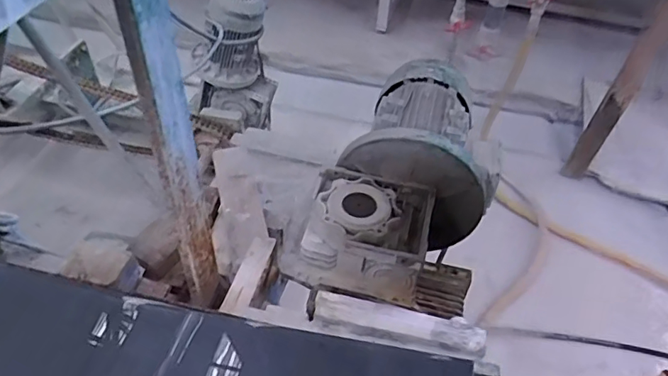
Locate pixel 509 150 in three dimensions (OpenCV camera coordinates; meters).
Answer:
(0.751, -0.159, 2.263)

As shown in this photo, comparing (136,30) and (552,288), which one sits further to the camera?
(552,288)

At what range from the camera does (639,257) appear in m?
1.792

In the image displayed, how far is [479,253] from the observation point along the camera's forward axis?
5.668ft

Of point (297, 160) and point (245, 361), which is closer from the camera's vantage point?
point (245, 361)

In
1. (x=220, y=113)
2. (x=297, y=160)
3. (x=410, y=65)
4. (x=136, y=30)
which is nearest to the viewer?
(x=136, y=30)

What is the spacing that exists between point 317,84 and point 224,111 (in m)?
1.120

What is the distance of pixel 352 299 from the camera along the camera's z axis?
24.81 inches

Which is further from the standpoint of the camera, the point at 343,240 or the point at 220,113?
the point at 220,113

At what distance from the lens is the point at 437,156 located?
612 mm

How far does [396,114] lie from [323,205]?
18.9cm

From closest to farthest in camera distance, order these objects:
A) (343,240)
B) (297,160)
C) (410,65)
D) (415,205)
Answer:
(343,240), (415,205), (410,65), (297,160)

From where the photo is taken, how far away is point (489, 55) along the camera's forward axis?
183.4 centimetres

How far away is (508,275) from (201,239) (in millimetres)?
1349

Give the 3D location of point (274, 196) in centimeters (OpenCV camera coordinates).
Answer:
(-12.5, 1.8, 110.0)

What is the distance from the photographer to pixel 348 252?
0.580 m

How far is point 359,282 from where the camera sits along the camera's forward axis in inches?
23.90

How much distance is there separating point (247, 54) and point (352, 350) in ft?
3.724

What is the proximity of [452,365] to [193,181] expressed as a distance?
12.45 inches

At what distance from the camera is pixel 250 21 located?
4.398 ft

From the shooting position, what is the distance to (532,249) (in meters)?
1.769

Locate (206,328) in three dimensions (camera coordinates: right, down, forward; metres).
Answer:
(-0.133, 0.146, 0.550)

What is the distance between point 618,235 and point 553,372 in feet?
2.058
